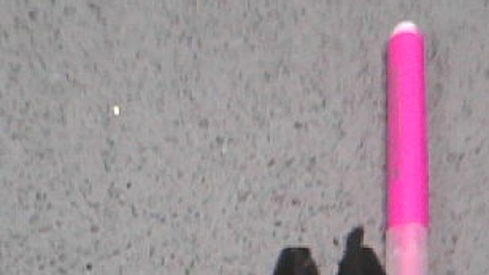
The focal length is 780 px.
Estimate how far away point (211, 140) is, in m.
0.30
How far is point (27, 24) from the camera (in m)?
0.32
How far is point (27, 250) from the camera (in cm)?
26.3
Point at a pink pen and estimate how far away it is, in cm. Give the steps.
Position in the image: (405, 48)
Endpoints: (388, 175), (427, 175)
Apparent size = 427 − 388 = 39 px
Actual size ≈ 1.5 cm
Depth = focal length × actual size / apparent size = 780 × 1.5 / 39 = 30.0 cm
